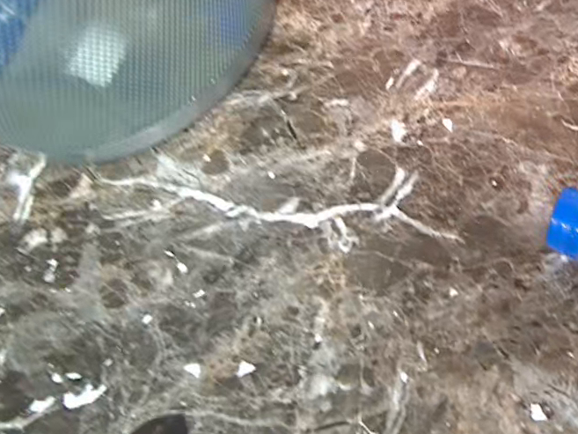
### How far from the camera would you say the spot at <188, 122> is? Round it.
41 centimetres.

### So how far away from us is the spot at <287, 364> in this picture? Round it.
33 centimetres.

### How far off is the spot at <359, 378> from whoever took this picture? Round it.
31 centimetres.

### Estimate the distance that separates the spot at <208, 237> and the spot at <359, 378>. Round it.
12 centimetres.

